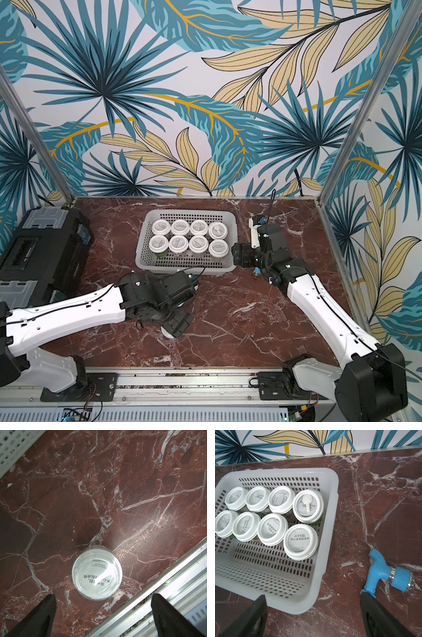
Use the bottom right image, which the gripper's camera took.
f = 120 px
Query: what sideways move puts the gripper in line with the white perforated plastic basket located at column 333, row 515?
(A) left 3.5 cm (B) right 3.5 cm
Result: (B)
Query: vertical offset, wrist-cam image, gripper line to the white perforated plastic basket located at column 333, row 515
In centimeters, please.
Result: up 1.8 cm
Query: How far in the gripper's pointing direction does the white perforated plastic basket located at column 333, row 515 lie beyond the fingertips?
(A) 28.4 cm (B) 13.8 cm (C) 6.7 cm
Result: (B)
